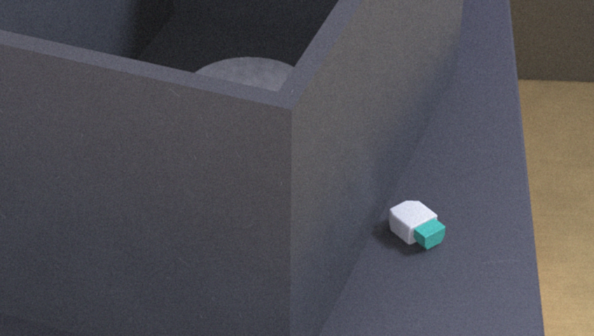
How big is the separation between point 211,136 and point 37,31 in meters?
0.200

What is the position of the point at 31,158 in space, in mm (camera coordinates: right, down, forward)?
(-124, -4, 716)

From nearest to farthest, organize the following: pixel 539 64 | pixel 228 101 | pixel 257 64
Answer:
pixel 228 101
pixel 257 64
pixel 539 64

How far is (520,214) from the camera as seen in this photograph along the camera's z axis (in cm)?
85.7

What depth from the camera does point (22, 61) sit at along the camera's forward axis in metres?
0.682

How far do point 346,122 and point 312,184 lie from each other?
0.154 feet

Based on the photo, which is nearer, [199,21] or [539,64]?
[199,21]

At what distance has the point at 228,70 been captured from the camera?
89.9cm

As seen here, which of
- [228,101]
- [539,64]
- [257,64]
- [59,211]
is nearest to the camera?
[228,101]

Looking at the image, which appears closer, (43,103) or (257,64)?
(43,103)

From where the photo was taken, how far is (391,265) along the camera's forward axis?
822 millimetres

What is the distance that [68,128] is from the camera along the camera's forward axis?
696 millimetres

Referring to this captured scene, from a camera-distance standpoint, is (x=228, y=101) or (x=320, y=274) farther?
(x=320, y=274)

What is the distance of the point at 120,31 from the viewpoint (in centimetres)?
93.5

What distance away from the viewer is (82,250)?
2.430 ft

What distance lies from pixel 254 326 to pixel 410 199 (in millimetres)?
171

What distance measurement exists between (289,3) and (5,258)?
293 mm

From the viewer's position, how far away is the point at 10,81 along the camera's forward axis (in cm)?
69.1

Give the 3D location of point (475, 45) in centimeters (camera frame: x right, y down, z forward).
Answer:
(11.5, -7.9, 99.0)

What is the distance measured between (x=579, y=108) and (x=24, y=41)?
1846mm

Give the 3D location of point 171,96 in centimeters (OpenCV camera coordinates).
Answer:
(-5.4, -3.1, 66.3)

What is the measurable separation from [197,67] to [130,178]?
27.1cm

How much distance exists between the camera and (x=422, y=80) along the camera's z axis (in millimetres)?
880
